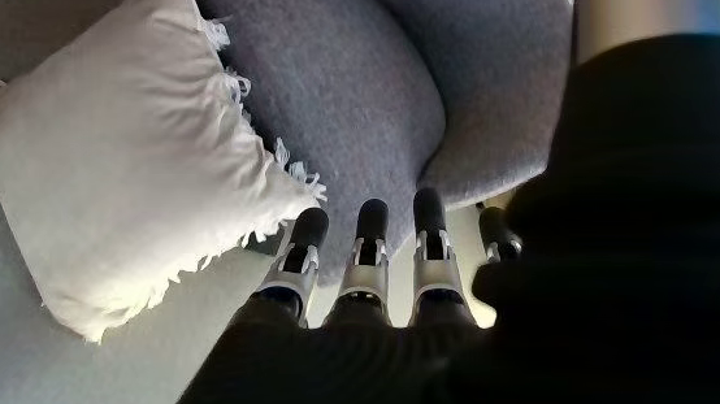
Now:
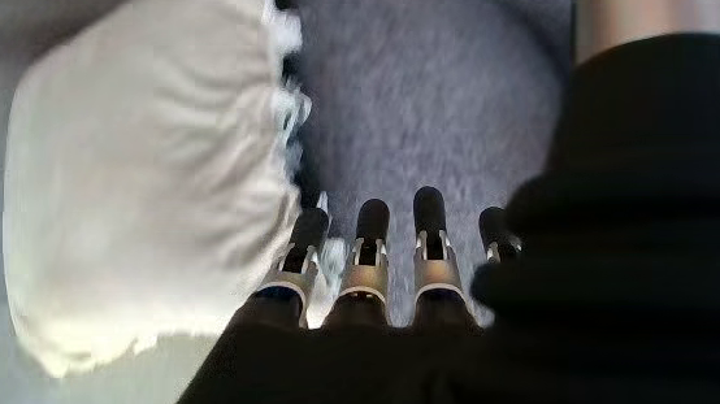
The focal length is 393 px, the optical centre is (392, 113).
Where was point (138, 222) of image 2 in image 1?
[167, 179]
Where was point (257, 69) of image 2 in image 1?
[211, 62]
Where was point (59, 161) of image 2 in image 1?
[72, 163]
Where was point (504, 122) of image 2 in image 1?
[378, 69]
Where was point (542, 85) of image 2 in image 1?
[395, 39]
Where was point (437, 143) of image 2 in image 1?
[341, 89]
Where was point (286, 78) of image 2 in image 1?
[225, 67]
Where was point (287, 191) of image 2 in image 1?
[257, 139]
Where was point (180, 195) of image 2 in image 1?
[192, 154]
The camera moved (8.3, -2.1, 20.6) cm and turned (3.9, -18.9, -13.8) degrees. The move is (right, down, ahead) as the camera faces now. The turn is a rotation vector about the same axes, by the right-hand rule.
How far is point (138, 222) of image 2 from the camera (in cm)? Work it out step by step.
Same point in image 1: (167, 179)
Lens distortion: small
With the camera's turn undone = (167, 179) rotated by (-3.9, 18.9, 13.8) degrees = (303, 162)
Parallax in x = 303 - 138 = 165 px
Pixels from centre = 303 - 392 = -89 px
Depth = (focal length * move right - pixels from centre * move ahead) / parallax = (393 * 8.3 - (-89) * 20.6) / 165 = (3261.9 - (-1833.4)) / 165 = 5095.3 / 165 = 30.9 cm
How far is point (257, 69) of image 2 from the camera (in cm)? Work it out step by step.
Same point in image 1: (211, 62)
Lens distortion: small
With the camera's turn undone = (211, 62) rotated by (-3.9, 18.9, 13.8) degrees = (364, 69)
Parallax in x = 364 - 257 = 107 px
Pixels from centre = 364 - 392 = -28 px
Depth = (focal length * move right - pixels from centre * move ahead) / parallax = (393 * 8.3 - (-28) * 20.6) / 107 = (3261.9 - (-576.8)) / 107 = 3838.7 / 107 = 35.9 cm
